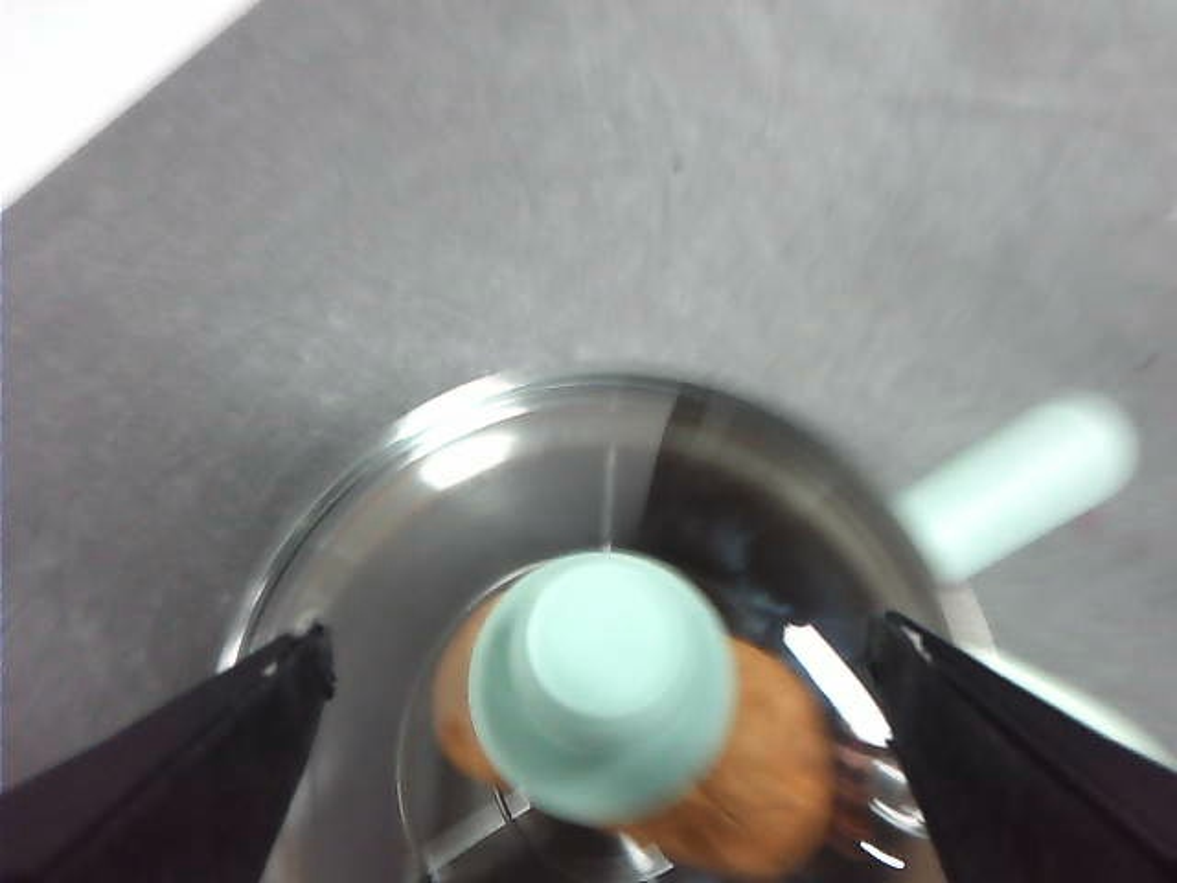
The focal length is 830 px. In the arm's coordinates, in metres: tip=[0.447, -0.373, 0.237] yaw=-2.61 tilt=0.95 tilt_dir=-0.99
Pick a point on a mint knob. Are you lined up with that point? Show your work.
Mint knob: at (604, 683)
Spot straight below the gripper: (614, 672)
Error right in the picture ≈ -0.002 m
Error up in the picture ≈ -0.001 m
Picture right, in the arm's axes = (cos(yaw), sin(yaw)) = (cos(-2.61), sin(-2.61)) = (-0.862, -0.507)
Picture up, in the arm's axes = (-sin(yaw), cos(yaw)) = (0.507, -0.862)
Move = error right × picture right + error up × picture up = -0.002 × (-0.862, -0.507) + (-0.001) × (0.507, -0.862) = (0.001, 0.002) m
Target = tip + move = (0.447, -0.373) + (0.001, 0.002) = (0.448, -0.371) m
Length of the move = √(0.001² + 0.002²) = 0.002 m
Lined up (within 0.02 m)? 0.002 < 0.02, so yes
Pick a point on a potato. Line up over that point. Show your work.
Potato: at (736, 775)
Spot straight below the gripper: (614, 672)
Error right in the picture ≈ 0.022 m
Error up in the picture ≈ -0.005 m
Picture right, in the arm's axes = (cos(yaw), sin(yaw)) = (cos(-2.61), sin(-2.61)) = (-0.862, -0.507)
Picture up, in the arm's axes = (-sin(yaw), cos(yaw)) = (0.507, -0.862)
Move = error right × picture right + error up × picture up = 0.022 × (-0.862, -0.507) + (-0.005) × (0.507, -0.862) = (-0.021, -0.007) m
Target = tip + move = (0.447, -0.373) + (-0.021, -0.007) = (0.426, -0.380) m
Length of the move = √((-0.021)² + (-0.007)²) = 0.022 m
Already lined up (within 0.02 m)? 0.022 ≥ 0.02, so no
